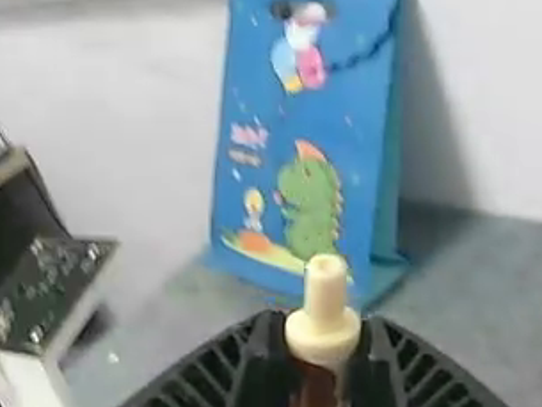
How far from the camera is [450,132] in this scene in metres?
0.640

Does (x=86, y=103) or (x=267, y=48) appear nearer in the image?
(x=267, y=48)

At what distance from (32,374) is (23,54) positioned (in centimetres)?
94.6

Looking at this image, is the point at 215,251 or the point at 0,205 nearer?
the point at 215,251

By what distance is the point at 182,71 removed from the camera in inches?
34.25

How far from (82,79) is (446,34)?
578 millimetres

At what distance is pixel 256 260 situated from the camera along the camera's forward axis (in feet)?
2.305

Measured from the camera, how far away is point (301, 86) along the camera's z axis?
2.133ft

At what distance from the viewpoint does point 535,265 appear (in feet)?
1.919

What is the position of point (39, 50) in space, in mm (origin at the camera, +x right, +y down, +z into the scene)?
(-289, -194, 1063)

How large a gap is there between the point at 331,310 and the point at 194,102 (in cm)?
77.7

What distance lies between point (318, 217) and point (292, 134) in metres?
0.074

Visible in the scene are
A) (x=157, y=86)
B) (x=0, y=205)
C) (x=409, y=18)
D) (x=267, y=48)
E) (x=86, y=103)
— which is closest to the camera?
(x=409, y=18)

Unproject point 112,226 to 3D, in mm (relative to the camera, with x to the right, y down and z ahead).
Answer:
(-232, 34, 1236)

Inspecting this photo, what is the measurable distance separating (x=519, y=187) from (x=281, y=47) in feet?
0.744

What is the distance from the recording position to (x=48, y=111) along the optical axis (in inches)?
45.49

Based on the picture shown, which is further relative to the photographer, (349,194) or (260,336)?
(349,194)

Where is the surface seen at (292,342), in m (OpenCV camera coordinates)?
(0.003, 0.022, 0.126)

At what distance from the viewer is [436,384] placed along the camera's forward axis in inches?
4.41

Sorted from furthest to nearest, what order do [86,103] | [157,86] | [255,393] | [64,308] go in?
[86,103], [157,86], [64,308], [255,393]

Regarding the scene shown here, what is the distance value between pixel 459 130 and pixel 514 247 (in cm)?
10.4

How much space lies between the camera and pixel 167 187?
104.4cm

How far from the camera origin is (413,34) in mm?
606
